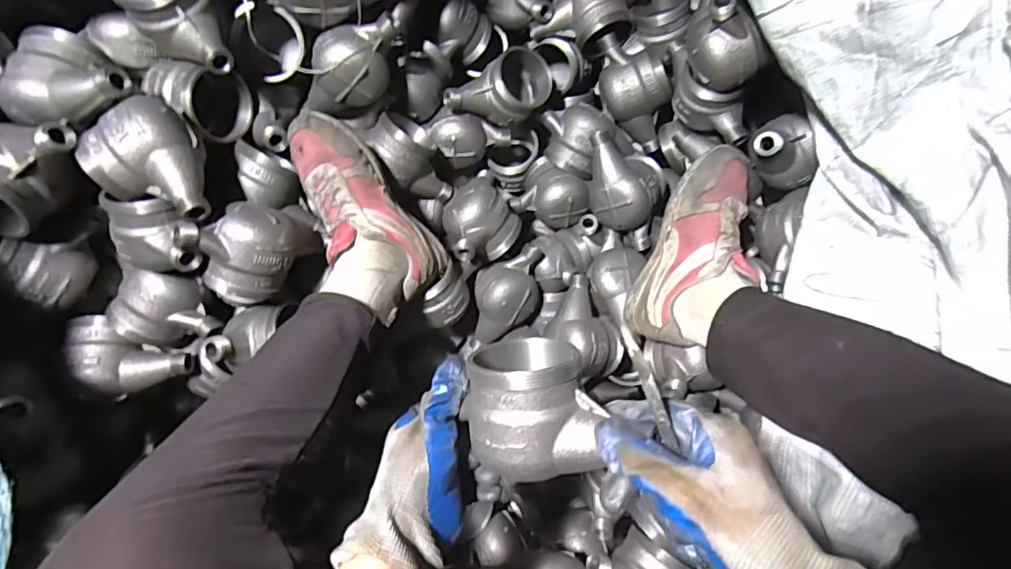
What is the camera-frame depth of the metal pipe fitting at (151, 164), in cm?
48.0
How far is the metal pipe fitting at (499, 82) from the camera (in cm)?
66.9
